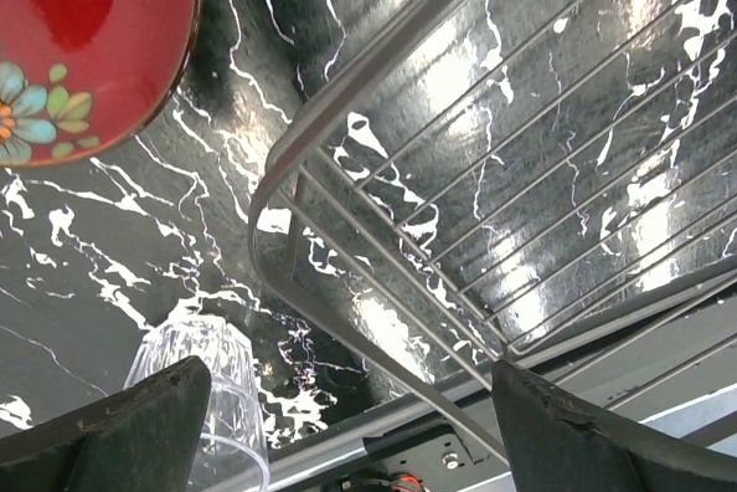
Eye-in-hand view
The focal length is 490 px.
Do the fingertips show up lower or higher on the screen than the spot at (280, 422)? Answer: higher
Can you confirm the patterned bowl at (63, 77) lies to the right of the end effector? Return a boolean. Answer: false
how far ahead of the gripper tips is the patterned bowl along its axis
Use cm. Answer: 10.4 centimeters
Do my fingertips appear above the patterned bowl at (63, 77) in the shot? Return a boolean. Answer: false
